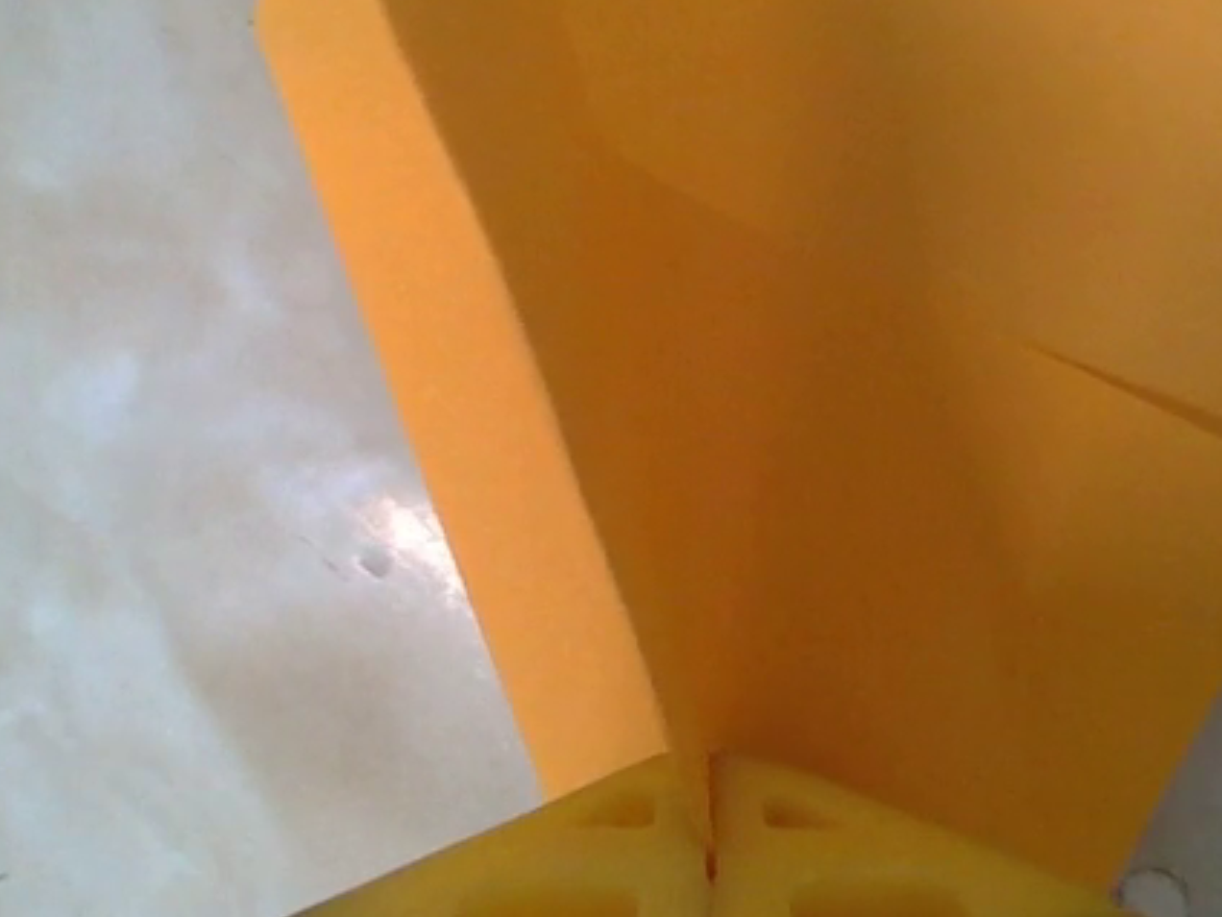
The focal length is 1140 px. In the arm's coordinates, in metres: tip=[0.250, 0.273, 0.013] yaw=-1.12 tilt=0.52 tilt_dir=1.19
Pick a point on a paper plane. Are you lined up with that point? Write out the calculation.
Paper plane: pixel (929, 116)
Where the gripper would land: (719, 799)
Error right in the image ≈ 0.017 m
Error up in the image ≈ 0.055 m
Image right, in the arm's axes = (cos(yaw), sin(yaw)) = (cos(-1.12), sin(-1.12)) = (0.436, -0.900)
Image up, in the arm's axes = (-sin(yaw), cos(yaw)) = (0.900, 0.436)
Move = error right × image right + error up × image up = 0.017 × (0.436, -0.900) + 0.055 × (0.900, 0.436) = (0.057, 0.009) m
Target = tip + move = (0.250, 0.273) + (0.057, 0.009) = (0.307, 0.282) m
Distance to move = √(0.057² + 0.009²) = 0.058 m
Lined up (within 0.02 m)? 0.058 ≥ 0.02, so no
